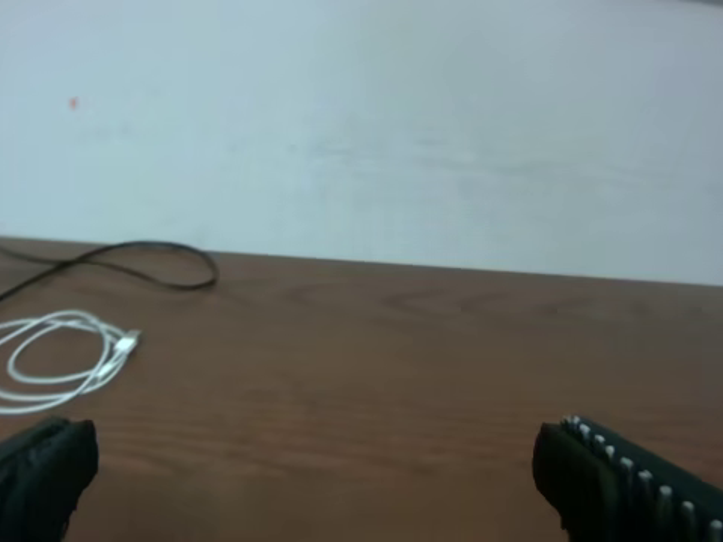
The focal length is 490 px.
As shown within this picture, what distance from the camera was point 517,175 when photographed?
0.642 metres

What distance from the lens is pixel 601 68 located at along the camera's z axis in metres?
0.604

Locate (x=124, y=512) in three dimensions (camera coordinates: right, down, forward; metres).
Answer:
(-0.139, 0.142, 0.273)

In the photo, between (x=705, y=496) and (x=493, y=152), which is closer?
(x=705, y=496)

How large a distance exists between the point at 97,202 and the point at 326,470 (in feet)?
1.402

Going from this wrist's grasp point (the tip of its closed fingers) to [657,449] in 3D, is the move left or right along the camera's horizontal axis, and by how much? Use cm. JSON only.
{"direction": "right", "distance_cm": 24.8}

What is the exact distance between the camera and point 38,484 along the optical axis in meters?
0.070

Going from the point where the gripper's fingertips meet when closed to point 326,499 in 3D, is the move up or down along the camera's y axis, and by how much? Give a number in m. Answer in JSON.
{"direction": "down", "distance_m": 0.111}

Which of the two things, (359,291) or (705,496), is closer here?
(705,496)

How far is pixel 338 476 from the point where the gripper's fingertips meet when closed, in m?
0.255

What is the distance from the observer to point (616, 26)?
587 mm

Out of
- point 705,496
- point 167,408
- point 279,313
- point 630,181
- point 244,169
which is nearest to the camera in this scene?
point 705,496

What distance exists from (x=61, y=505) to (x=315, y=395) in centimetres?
32.6

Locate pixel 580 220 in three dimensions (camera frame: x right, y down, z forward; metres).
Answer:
(0.295, -0.068, 0.687)

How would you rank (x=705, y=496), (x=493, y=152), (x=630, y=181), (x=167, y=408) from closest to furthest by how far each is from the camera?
(x=705, y=496) < (x=167, y=408) < (x=493, y=152) < (x=630, y=181)

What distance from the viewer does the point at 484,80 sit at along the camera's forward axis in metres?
0.583

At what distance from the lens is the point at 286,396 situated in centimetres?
39.0

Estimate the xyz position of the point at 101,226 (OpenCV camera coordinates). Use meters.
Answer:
(-0.316, -0.054, 0.569)

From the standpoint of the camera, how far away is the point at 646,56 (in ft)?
1.996

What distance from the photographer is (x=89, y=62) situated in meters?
0.495

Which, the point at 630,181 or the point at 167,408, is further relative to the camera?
the point at 630,181

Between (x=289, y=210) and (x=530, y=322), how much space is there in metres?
0.314

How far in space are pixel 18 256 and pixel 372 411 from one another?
0.430 metres

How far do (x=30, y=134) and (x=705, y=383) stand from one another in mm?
762

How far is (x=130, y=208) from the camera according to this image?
1.859ft

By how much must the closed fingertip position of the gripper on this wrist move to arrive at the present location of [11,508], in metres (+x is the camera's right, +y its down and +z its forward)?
(-0.040, 0.000, -0.030)

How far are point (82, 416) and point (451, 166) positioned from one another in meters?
0.483
